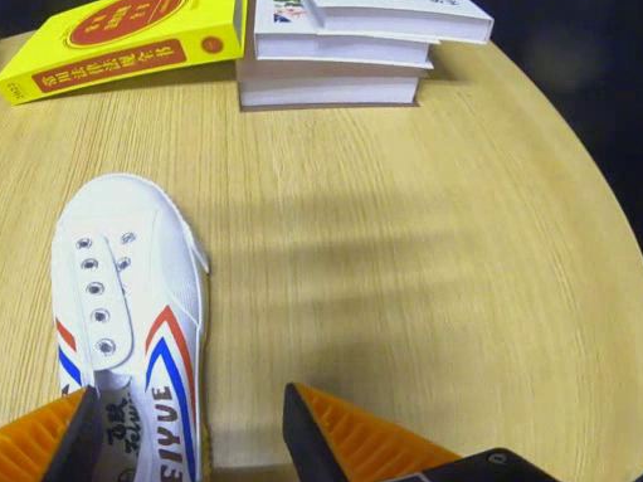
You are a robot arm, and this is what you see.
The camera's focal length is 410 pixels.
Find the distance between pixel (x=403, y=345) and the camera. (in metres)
About 0.24 metres.

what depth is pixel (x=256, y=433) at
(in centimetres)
About 20 centimetres.

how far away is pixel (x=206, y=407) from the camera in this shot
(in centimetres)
About 20 centimetres.

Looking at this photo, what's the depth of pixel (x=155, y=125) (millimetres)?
About 322 millimetres.

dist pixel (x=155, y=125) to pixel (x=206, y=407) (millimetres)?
About 264 millimetres.

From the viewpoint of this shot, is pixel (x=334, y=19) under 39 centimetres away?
Yes.

